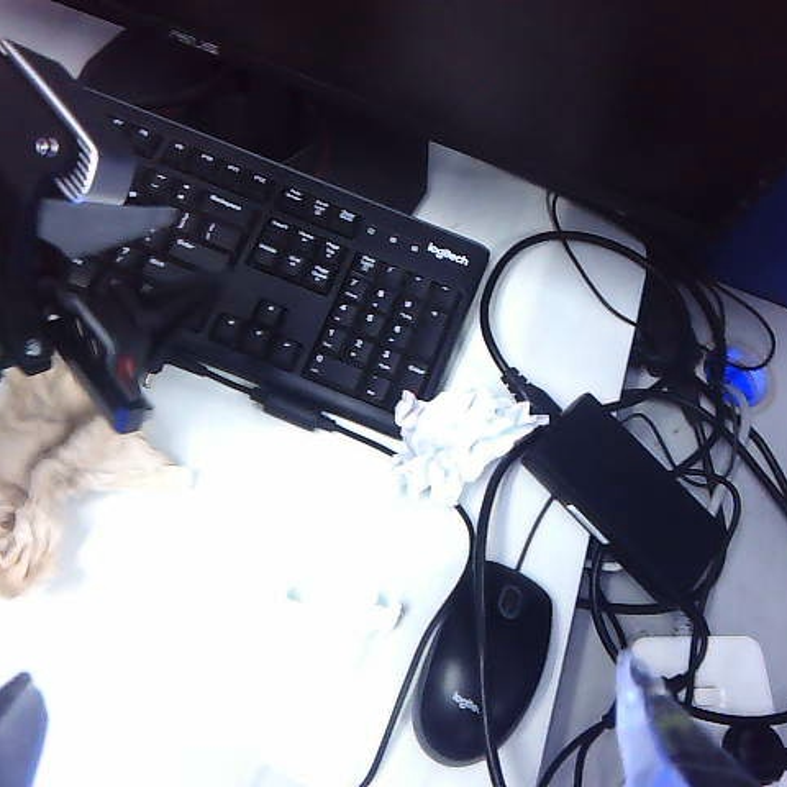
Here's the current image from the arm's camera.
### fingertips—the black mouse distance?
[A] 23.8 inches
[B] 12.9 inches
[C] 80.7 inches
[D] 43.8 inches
B

